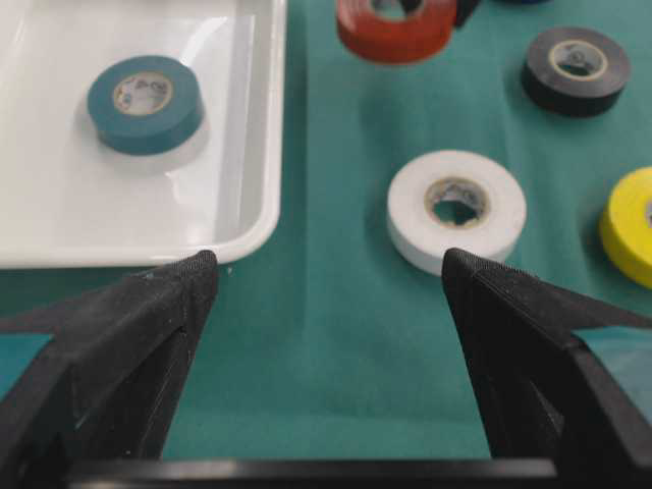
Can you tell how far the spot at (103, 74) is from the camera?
I'd say 419 mm.

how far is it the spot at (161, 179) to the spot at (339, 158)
Around 111 mm, point to point.

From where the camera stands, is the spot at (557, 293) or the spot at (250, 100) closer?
Should be the spot at (557, 293).

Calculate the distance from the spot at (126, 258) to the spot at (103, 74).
It comes to 162 mm.

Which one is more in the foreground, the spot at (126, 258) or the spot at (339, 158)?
The spot at (126, 258) is the nearer one.

